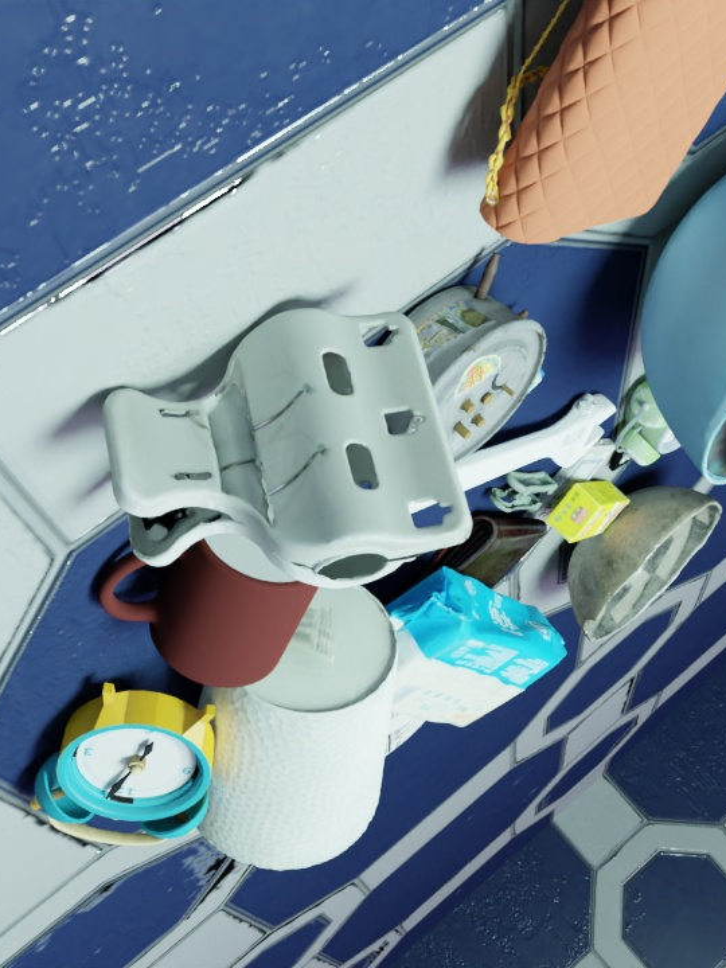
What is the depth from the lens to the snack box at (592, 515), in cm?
103.5
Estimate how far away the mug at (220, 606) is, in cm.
63.1
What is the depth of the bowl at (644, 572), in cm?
116.6
